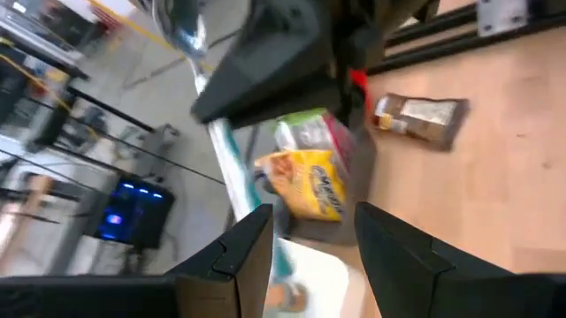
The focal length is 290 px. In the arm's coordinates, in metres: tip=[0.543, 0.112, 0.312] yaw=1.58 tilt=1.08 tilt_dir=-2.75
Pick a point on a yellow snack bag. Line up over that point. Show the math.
Yellow snack bag: at (311, 182)
Spot straight below the gripper: (456, 308)
Error right in the picture: about -0.118 m
Error up in the picture: about 0.156 m
Picture right, in the arm's axes = (cos(yaw), sin(yaw)) = (cos(1.58), sin(1.58)) = (-0.009, 1.000)
Picture up, in the arm's axes = (-sin(yaw), cos(yaw)) = (-1.000, -0.009)
Move = error right * picture right + error up * picture up = -0.118 * (-0.009, 1.000) + 0.156 * (-1.000, -0.009) = (-0.155, -0.119) m
Target = tip + move = (0.543, 0.112) + (-0.155, -0.119) = (0.388, -0.007) m
Distance to move = sqrt((-0.155)^2 + (-0.119)^2) = 0.195 m
Lined up to begin with (within 0.02 m)? 0.195 >= 0.02, so no
